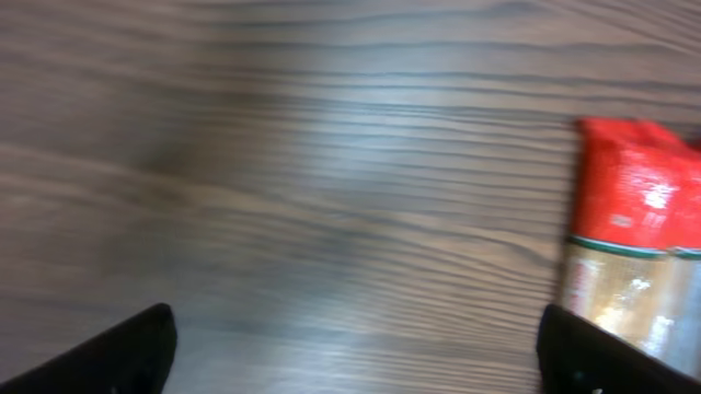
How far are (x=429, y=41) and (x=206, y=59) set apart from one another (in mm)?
107

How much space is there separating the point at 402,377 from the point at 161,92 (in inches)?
7.98

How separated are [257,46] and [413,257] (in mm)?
134

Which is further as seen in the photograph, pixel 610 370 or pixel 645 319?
pixel 645 319

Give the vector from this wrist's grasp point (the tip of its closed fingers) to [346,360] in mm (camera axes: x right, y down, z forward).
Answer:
(-3, 61, 110)

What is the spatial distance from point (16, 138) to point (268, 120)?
0.362 ft

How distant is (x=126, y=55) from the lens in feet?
0.51

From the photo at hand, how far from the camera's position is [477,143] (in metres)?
0.19

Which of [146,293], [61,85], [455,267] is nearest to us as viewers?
[61,85]

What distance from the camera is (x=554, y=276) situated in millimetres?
216

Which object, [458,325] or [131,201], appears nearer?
[131,201]

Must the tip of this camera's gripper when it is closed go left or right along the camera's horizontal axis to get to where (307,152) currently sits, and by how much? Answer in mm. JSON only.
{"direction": "left", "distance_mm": 22}

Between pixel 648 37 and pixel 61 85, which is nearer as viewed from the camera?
pixel 61 85

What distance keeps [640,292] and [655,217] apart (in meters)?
0.05

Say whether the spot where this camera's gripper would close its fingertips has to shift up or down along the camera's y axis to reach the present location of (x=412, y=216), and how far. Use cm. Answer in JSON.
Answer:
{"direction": "up", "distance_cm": 2.4}

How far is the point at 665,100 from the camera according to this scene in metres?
0.20

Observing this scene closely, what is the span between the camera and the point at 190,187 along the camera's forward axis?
0.17m

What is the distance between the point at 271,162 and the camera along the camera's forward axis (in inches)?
6.93

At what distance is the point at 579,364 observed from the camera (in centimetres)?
7.1

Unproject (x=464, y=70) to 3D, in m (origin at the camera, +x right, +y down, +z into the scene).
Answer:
(0.058, -0.065, 0.182)

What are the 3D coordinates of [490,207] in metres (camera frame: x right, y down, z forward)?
(0.077, 0.005, 0.200)

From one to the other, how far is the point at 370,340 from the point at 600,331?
0.15m

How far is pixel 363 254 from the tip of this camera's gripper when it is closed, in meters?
0.10

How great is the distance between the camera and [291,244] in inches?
7.33

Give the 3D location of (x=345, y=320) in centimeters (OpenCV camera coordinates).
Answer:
(-0.4, 6.9, 20.0)

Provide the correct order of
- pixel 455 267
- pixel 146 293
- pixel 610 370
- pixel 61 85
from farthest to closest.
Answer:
pixel 455 267 > pixel 146 293 > pixel 61 85 > pixel 610 370

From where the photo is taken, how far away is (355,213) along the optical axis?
18.8 cm
